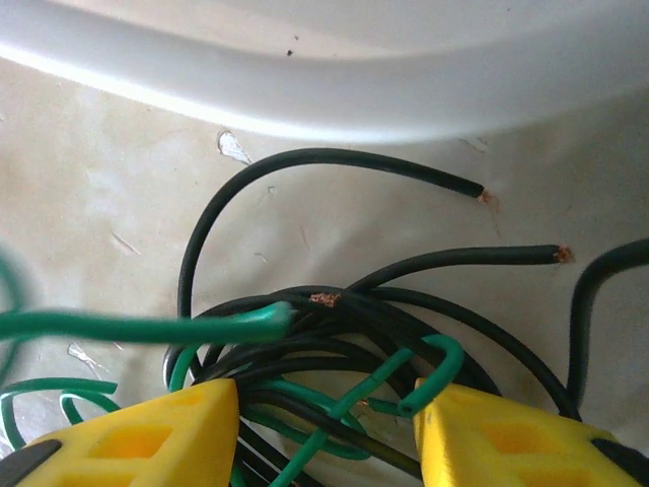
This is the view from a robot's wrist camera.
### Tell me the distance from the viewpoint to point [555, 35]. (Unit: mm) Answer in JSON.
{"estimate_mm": 80}

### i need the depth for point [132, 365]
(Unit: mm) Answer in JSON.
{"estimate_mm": 117}

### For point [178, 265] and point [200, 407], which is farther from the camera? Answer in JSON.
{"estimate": "point [178, 265]"}

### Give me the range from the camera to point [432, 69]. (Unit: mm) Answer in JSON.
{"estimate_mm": 87}

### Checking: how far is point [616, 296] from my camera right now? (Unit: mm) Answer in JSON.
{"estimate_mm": 86}

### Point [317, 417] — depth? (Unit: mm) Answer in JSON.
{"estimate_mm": 90}

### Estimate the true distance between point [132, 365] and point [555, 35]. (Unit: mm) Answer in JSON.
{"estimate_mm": 135}

